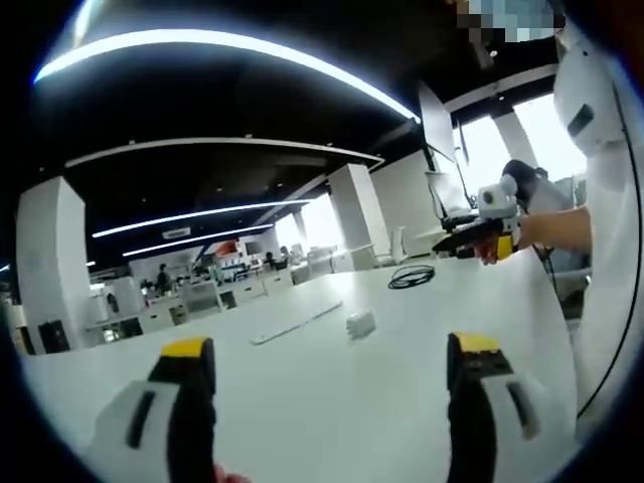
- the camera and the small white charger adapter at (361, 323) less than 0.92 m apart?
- yes
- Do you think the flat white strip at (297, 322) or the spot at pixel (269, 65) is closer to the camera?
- the flat white strip at (297, 322)
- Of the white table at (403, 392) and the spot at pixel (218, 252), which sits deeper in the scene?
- the spot at pixel (218, 252)
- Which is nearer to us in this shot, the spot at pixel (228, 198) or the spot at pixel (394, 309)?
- the spot at pixel (394, 309)
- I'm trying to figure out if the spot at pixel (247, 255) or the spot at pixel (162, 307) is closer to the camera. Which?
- the spot at pixel (162, 307)
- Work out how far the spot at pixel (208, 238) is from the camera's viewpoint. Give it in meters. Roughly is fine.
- approximately 5.8 m
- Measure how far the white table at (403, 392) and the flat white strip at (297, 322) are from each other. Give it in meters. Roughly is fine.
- approximately 0.4 m
